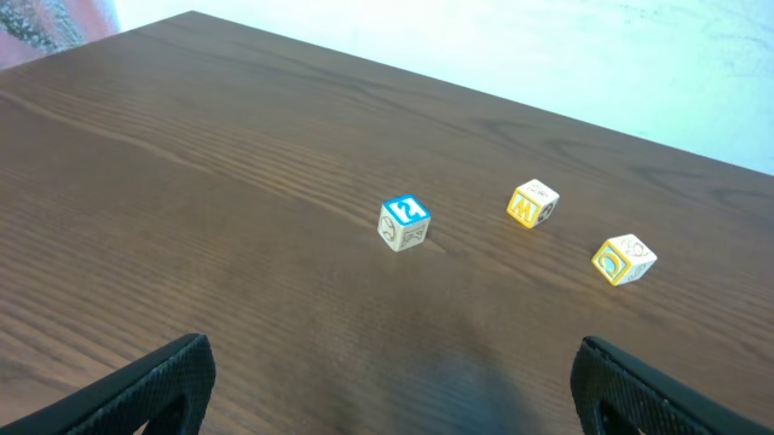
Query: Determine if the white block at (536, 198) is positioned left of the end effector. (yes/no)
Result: no
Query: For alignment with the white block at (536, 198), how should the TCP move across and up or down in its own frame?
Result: Shift 131mm to the right and 67mm down.
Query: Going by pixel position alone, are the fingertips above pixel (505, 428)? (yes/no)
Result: Yes.
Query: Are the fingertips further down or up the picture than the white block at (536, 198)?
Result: In the picture, the fingertips appear further down.
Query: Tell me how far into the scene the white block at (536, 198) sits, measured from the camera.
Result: I'd estimate 352mm.
